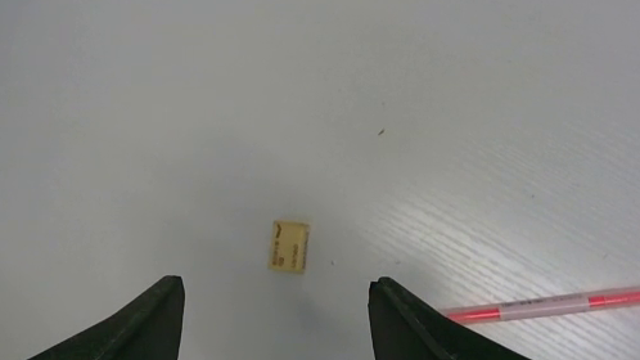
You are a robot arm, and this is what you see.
Query: Which side of the small tan block at (288, 251), right or left in the camera view, faces away from the pink pen at (616, 298)?
Result: left
Query: Someone named the side of the small tan block at (288, 251) that the pink pen at (616, 298) is on and got it right. Which side did they name, right or left?
Result: right
